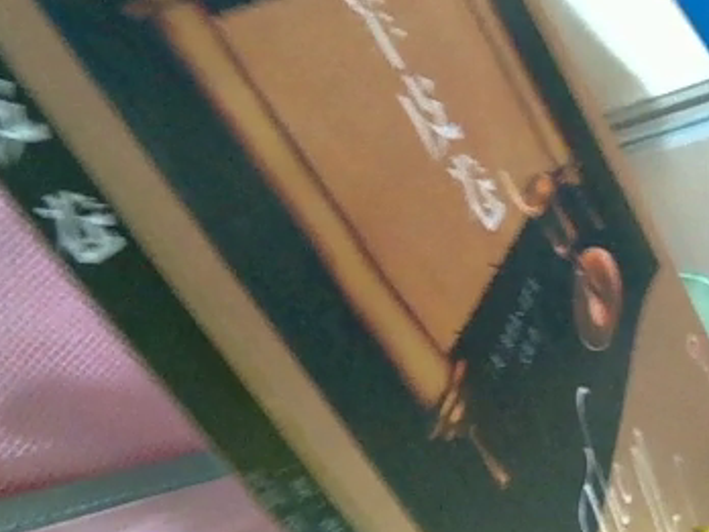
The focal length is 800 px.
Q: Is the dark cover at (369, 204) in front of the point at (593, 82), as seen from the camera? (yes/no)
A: Yes
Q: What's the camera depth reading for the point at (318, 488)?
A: The range from the camera to the point at (318, 488) is 3.5 in.
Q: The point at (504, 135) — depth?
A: Looking through the camera, the point at (504, 135) is about 6.4 in away.
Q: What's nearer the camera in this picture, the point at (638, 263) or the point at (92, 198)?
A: Comparing the point at (638, 263) and the point at (92, 198), the smaller distance from the camera belongs to the point at (92, 198).
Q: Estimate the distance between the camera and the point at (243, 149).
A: The point at (243, 149) sits 3.9 in from the camera.
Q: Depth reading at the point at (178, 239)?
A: The distance between the lens and the point at (178, 239) is 3.4 in.
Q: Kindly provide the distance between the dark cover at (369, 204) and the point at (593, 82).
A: The direct distance between the dark cover at (369, 204) and the point at (593, 82) works out to 26.1 in.
